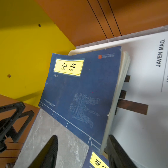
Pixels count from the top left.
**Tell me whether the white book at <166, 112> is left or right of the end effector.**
right

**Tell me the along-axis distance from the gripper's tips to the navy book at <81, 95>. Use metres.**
0.080 m

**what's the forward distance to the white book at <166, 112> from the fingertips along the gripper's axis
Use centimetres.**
2.5 cm

